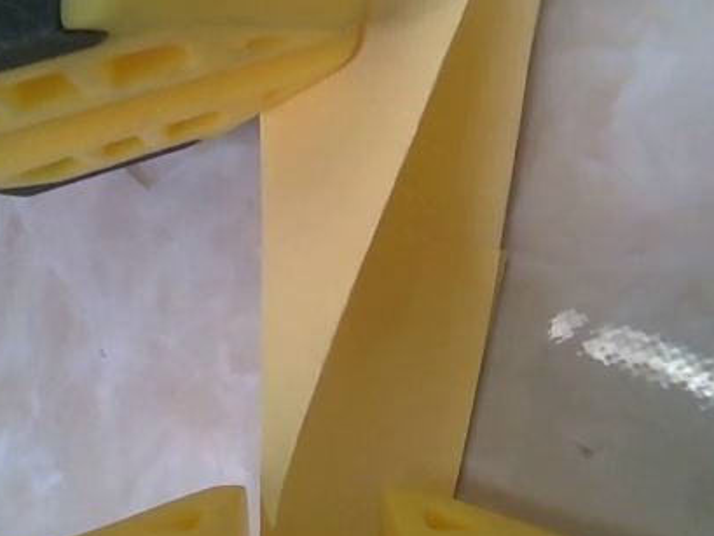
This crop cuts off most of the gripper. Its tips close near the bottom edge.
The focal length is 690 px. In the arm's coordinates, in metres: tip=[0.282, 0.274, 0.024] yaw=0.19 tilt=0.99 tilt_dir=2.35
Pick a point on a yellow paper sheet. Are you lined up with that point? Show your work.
Yellow paper sheet: pixel (386, 421)
Where the gripper would land if lowered straight down: (316, 518)
Error right in the picture ~ 0.010 m
Error up in the picture ~ 0.012 m
Picture right, in the arm's axes = (cos(yaw), sin(yaw)) = (cos(0.19), sin(0.19)) = (0.982, 0.189)
Picture up, in the arm's axes = (-sin(yaw), cos(yaw)) = (-0.189, 0.982)
Move = error right * picture right + error up * picture up = 0.010 * (0.982, 0.189) + 0.012 * (-0.189, 0.982) = (0.008, 0.014) m
Goal = tip + move = (0.282, 0.274) + (0.008, 0.014) = (0.290, 0.288) m
Length of the move = sqrt(0.008**2 + 0.014**2) = 0.016 m
Lined up (within 0.02 m)? 0.016 < 0.02, so yes
